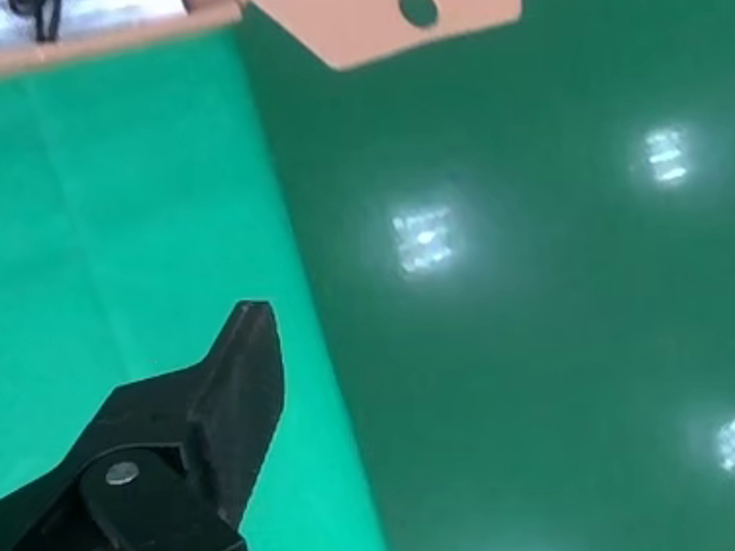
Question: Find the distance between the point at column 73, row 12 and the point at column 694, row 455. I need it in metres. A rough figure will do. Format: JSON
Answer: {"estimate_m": 0.58}

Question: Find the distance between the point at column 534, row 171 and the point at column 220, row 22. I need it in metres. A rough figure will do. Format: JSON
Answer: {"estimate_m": 0.26}

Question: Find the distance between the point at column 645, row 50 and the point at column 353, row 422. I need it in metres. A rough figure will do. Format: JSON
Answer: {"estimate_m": 0.39}

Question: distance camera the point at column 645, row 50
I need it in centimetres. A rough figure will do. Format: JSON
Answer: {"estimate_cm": 66}

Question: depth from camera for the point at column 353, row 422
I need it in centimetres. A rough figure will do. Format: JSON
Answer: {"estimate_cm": 51}

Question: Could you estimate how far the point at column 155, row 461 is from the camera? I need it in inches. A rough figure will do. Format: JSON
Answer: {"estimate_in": 4}

